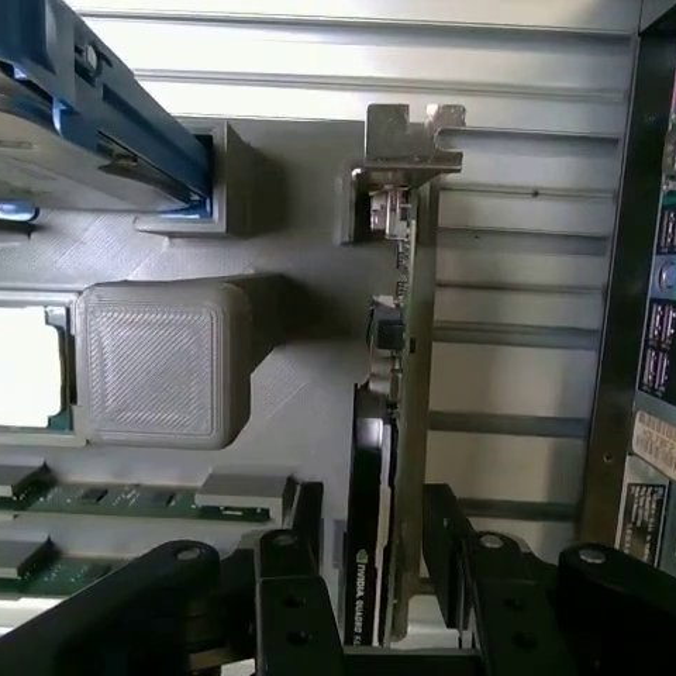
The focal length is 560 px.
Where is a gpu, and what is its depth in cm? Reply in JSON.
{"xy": [390, 340], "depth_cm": 15.9}
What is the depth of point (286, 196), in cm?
22.9
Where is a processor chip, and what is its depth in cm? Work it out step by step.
Position in the image: (11, 364)
Endpoints: (10, 307), (10, 426)
Apparent span = 426 - 307 = 119 px
Actual span ≈ 4.9 cm
Distance = focal length × actual span / apparent span = 560 × 4.9 / 119 = 23.1 cm
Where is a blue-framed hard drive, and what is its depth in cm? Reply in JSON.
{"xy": [9, 99], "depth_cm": 9.5}
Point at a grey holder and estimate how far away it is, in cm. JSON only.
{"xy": [290, 269], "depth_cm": 23.3}
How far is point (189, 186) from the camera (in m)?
0.172
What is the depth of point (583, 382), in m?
0.238
